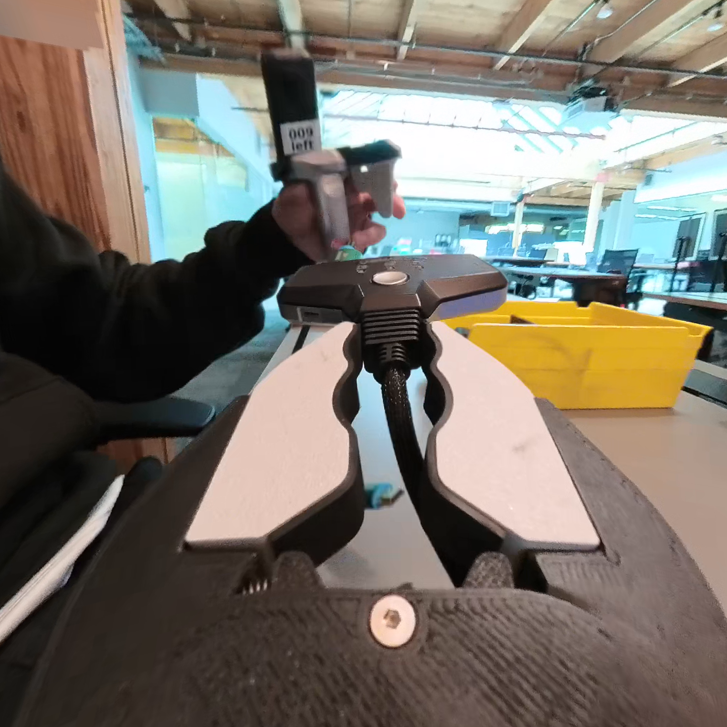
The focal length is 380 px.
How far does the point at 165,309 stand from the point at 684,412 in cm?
59.3

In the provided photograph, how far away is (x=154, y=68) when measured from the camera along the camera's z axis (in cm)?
455.5

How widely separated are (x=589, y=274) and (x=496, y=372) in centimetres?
380.3

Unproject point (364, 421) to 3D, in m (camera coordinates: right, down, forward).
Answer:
(0.003, 0.060, 0.403)

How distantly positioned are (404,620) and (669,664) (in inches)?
1.35

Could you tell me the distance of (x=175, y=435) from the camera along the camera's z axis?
1.554ft

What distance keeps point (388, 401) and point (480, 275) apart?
7.6cm

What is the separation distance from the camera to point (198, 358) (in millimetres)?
439

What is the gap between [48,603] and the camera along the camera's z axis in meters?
0.252

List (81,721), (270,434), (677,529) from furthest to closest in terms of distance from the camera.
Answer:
(677,529)
(270,434)
(81,721)

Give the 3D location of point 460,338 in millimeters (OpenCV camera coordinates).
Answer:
(30, -8, 116)

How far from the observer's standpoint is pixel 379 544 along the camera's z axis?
23.6 centimetres

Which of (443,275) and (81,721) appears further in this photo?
(443,275)

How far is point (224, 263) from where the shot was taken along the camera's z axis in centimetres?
39.9

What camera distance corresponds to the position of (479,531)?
0.066 metres

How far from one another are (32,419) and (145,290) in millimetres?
173

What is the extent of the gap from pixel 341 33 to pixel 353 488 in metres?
6.018

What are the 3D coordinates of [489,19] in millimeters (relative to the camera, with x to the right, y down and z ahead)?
(1432, -3880, 4134)

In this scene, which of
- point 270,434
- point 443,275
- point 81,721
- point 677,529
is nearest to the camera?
point 81,721

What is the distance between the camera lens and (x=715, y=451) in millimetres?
342

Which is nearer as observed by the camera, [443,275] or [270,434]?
[270,434]

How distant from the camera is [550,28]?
4.181 m
